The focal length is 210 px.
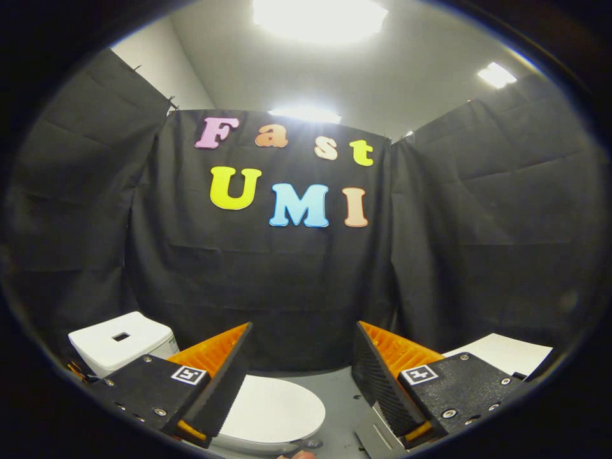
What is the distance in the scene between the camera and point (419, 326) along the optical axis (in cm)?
86.0

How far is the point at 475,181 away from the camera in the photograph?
0.770 meters

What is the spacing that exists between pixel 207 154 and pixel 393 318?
1.694m

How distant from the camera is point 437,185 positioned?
3.363 feet

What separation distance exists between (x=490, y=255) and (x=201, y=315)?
4.969 feet

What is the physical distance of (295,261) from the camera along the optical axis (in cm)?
118.9

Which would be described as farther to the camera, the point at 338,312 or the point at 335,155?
the point at 335,155

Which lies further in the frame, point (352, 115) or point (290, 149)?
point (352, 115)

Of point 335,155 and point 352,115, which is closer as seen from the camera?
point 335,155

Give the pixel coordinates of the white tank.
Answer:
(118, 341)

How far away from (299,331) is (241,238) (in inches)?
28.20

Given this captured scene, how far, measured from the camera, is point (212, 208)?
1.173m

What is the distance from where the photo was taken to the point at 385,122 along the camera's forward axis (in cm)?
290.8

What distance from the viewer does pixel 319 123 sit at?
146.7 centimetres

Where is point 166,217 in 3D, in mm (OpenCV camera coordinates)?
(-829, -94, 1039)

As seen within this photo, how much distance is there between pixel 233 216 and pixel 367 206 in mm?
865

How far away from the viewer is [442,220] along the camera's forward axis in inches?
37.22

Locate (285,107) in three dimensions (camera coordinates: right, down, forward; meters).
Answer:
(-0.336, -2.270, 2.829)
